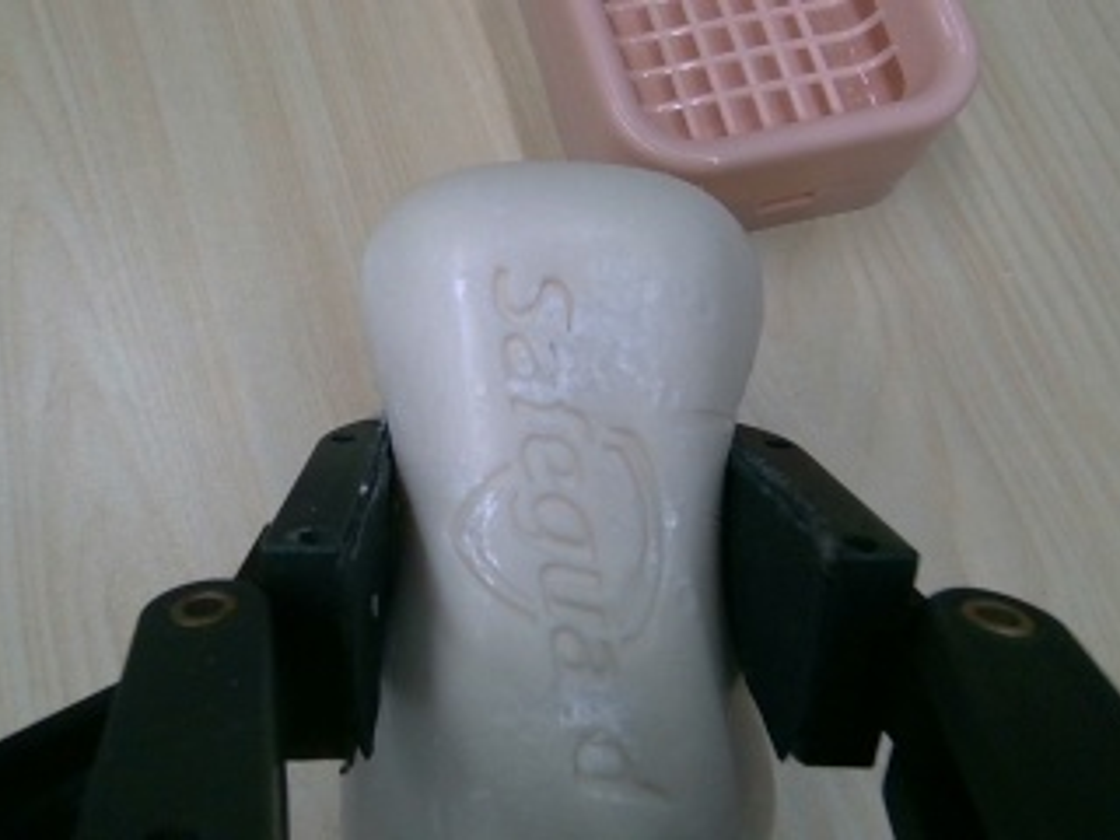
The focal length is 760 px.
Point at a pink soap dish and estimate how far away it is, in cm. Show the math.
Pixel: (782, 99)
Edge pixels: (554, 113), (953, 113)
Span in the image = 953 - 554 = 399 px
Actual span ≈ 8.7 cm
Depth = focal length · actual span / span in the image = 760 · 8.7 / 399 = 16.6 cm
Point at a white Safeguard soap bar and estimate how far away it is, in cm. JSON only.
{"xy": [561, 274], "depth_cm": 7.5}
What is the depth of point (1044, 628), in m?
0.06
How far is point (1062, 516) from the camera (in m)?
0.17
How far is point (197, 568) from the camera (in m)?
0.17
